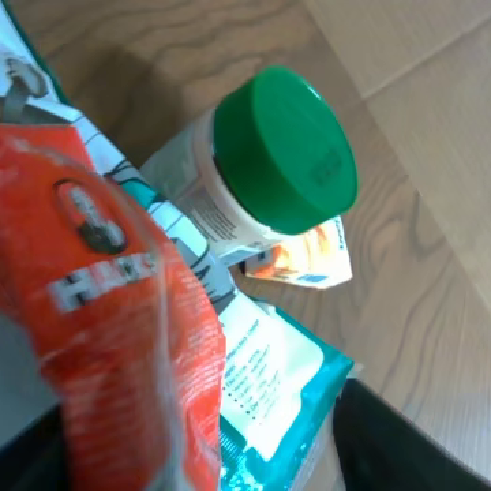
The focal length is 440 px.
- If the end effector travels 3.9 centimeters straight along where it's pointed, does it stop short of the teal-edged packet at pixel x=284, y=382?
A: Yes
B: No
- A
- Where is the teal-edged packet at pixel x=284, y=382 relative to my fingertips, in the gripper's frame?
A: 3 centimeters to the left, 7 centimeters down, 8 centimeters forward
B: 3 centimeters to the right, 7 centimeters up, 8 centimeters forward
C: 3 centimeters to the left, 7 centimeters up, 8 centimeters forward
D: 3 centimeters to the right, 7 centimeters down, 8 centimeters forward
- D
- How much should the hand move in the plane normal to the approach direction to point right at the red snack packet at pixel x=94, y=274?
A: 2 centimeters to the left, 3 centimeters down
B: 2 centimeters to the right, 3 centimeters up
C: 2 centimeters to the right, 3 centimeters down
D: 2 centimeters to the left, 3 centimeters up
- D
